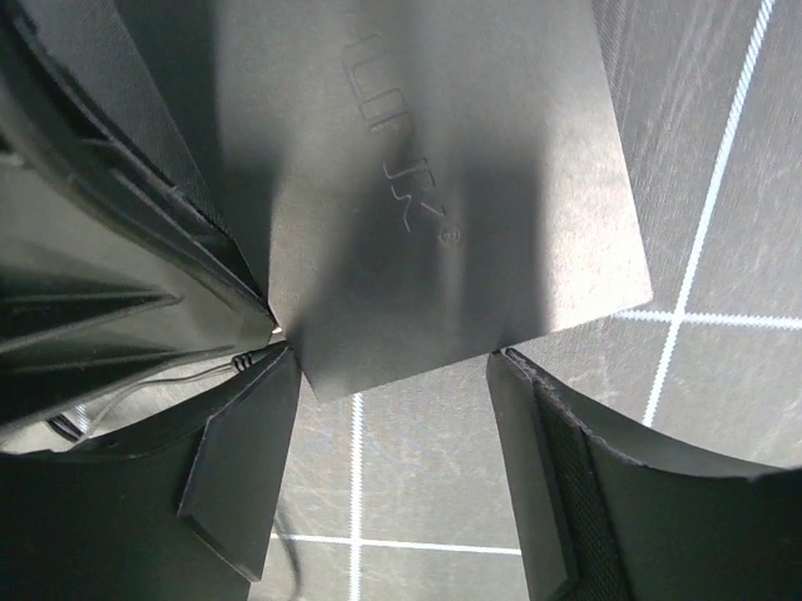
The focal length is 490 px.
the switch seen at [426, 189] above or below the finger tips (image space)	above
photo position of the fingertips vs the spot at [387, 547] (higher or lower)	higher
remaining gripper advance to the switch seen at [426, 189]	0.018 metres
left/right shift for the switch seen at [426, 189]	right 0.009 metres
